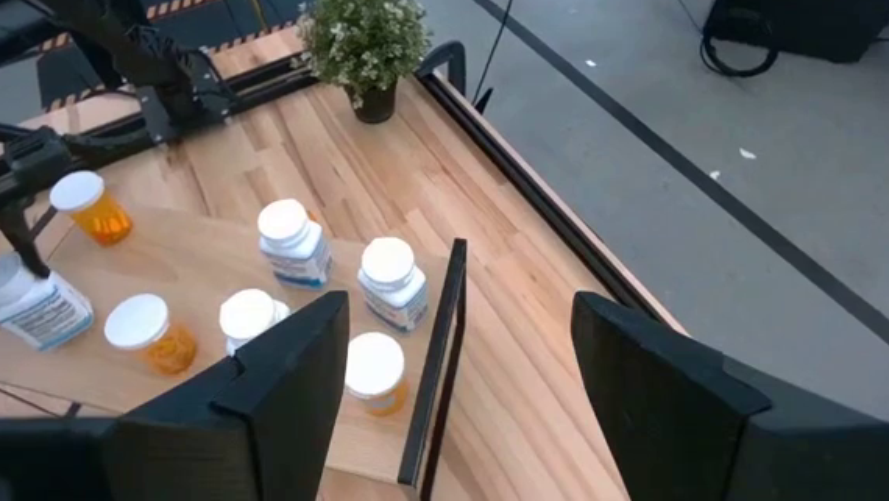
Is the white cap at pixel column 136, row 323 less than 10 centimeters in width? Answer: yes
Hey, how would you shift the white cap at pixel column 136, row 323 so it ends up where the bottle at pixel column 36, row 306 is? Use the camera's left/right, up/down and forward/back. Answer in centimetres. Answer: 9.0 centimeters to the left / 0.9 centimeters up / 1.9 centimeters forward
